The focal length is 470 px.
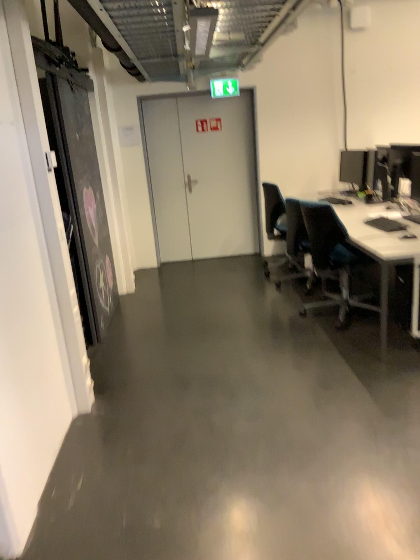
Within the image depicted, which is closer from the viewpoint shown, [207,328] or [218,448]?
[218,448]

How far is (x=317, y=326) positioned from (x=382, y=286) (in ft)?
2.70

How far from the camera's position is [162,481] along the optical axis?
2.17 m

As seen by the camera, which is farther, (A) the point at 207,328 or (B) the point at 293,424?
(A) the point at 207,328

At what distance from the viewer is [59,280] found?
2.63 metres

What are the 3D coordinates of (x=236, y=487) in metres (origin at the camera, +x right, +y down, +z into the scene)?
(0.12, 0.95, 2.09)

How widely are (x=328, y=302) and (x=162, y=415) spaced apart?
191 cm

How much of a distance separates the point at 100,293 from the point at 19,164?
81.1 inches

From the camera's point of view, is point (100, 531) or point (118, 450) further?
point (118, 450)

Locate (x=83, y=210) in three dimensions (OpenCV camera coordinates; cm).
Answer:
(-102, -52, 380)

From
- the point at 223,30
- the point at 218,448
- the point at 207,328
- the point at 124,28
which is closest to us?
the point at 218,448

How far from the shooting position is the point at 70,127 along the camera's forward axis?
3.85 m

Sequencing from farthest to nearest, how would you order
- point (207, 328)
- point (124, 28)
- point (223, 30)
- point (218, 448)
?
point (207, 328), point (223, 30), point (124, 28), point (218, 448)

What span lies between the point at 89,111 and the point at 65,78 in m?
0.32

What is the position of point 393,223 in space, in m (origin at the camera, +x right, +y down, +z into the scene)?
(1.42, -0.39, 3.60)

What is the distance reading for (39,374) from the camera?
2287 mm

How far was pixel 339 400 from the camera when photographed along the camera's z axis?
2676mm

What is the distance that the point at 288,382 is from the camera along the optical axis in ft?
9.53

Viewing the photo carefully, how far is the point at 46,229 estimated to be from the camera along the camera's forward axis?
8.15 feet

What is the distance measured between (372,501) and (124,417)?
1.38 meters

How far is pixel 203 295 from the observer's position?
457cm

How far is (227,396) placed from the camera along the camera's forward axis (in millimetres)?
2820

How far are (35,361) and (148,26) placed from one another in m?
2.11
